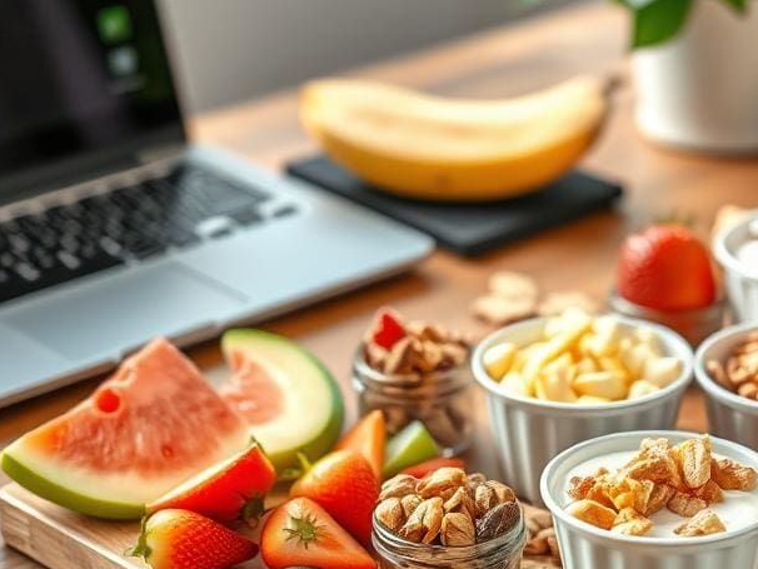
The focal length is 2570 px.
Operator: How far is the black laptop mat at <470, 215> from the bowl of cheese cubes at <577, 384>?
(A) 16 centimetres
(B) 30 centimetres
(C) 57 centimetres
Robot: B
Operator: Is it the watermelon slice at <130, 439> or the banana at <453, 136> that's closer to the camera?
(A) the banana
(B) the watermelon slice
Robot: B
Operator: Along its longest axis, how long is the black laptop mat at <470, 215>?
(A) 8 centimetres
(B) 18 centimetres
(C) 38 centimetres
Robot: B
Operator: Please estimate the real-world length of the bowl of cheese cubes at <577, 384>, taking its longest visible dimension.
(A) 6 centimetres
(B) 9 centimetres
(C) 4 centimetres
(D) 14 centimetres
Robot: B
